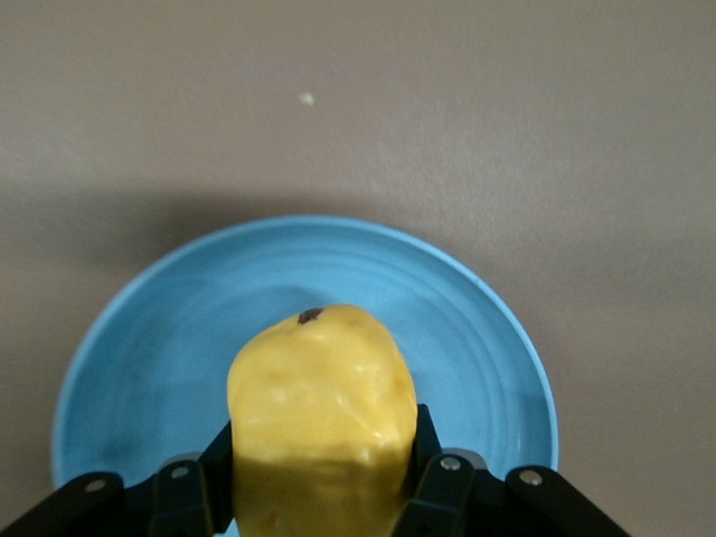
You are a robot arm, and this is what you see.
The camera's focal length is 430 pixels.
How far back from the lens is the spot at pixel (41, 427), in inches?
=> 7.3 inches, roughly.
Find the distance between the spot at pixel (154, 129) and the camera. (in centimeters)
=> Roughly 17.2 centimeters.
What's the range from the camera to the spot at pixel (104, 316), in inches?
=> The camera is 6.3 inches from the spot at pixel (104, 316).
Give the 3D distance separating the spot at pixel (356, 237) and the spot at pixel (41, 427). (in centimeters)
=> Close to 16.0 centimeters.
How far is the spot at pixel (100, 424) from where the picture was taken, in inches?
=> Estimated at 6.7 inches.
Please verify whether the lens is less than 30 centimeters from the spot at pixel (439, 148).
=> Yes.
